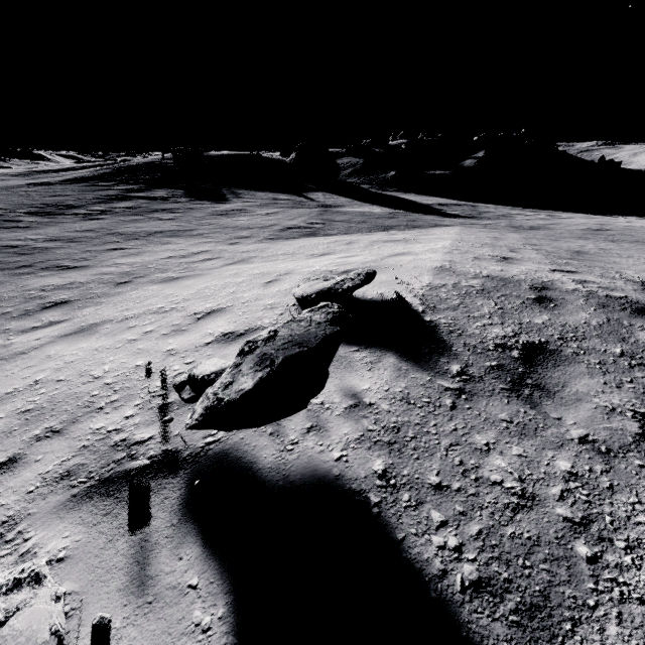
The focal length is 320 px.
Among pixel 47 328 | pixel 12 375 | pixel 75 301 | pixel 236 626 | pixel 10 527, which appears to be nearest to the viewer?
pixel 236 626

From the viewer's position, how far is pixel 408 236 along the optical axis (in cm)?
1003

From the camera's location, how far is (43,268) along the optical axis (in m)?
9.02

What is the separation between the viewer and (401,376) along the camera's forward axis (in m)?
2.86

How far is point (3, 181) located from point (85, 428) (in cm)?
3068

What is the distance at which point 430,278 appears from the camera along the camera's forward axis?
15.4ft

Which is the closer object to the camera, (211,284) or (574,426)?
(574,426)

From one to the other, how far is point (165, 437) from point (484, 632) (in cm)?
235

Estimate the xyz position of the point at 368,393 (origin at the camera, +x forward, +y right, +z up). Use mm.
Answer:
(2691, 383, -593)

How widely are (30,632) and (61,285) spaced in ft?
27.1

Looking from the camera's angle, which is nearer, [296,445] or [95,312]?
[296,445]

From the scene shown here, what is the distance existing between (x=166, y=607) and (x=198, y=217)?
16.0 meters

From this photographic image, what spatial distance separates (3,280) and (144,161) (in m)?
23.9

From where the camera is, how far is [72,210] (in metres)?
15.8

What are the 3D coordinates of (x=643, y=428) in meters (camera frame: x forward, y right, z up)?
(2.40, 2.39, -0.79)

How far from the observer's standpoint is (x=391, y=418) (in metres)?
2.45

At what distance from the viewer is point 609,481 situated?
2.04 metres

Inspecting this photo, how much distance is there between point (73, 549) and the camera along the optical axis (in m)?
1.90

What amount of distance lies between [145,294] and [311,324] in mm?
5446

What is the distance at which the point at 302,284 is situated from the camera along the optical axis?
4652 mm

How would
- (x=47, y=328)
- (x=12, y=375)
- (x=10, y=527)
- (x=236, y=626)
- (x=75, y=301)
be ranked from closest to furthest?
1. (x=236, y=626)
2. (x=10, y=527)
3. (x=12, y=375)
4. (x=47, y=328)
5. (x=75, y=301)

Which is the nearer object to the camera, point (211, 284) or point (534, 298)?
point (534, 298)

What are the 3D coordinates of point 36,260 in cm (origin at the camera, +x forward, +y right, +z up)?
(959, -850, 184)
